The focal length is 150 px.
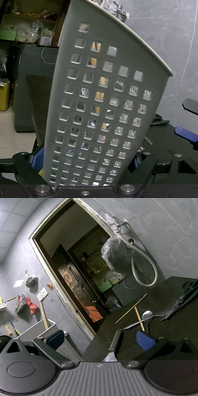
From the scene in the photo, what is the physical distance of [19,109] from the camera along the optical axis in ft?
3.903

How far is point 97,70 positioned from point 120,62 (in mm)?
14

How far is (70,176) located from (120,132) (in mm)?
55

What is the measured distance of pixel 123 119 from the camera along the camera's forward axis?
0.308 ft

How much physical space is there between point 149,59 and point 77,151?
3.08 inches

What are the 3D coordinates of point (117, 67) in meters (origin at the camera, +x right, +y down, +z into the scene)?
(0.011, -0.019, 0.083)

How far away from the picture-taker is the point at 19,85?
44.61 inches

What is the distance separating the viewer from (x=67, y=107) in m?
0.089

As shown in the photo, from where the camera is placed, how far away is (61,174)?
10.4cm

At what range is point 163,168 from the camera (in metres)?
0.087

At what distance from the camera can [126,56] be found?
0.081 metres

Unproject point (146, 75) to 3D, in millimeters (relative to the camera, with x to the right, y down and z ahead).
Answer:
(29, -14, 85)

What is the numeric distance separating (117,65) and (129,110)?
0.096 feet

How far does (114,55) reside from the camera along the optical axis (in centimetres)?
8.0

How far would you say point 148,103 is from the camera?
9.1cm

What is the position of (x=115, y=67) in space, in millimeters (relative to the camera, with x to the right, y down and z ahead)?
(10, -18, 83)

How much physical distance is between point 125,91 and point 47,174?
0.294 ft
